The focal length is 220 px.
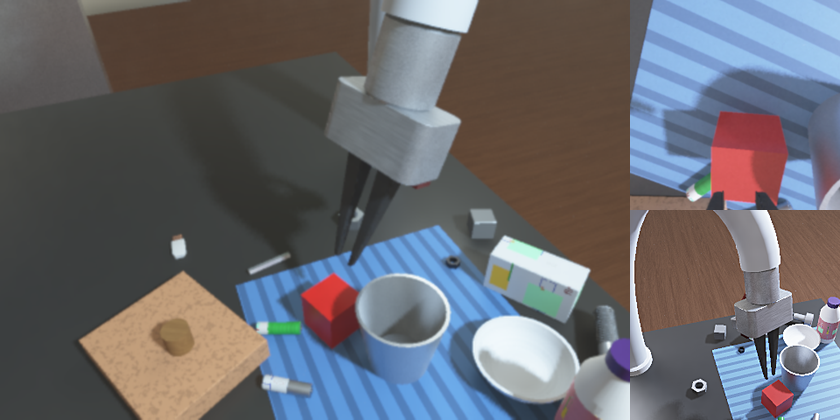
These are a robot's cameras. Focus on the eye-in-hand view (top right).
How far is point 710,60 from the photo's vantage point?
6.53 inches

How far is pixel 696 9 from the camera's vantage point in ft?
0.494

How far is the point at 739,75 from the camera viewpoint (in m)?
0.170

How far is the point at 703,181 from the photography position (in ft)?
0.686
